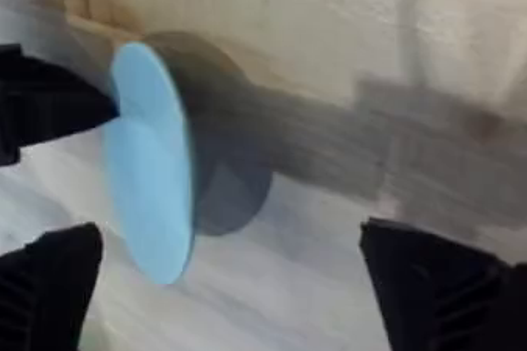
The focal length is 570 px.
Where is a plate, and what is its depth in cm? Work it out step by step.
Location: (150, 158)
Endpoints: (139, 43), (157, 283)
Span in the image = sqrt((157 - 139)^2 + (283 - 43)^2) = 241 px
Real span: about 11.2 cm
Depth = focal length * real span / span in the image = 570 * 11.2 / 241 = 26.5 cm
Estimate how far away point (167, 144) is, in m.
0.257
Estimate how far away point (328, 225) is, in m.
0.262
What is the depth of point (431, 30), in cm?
19.7
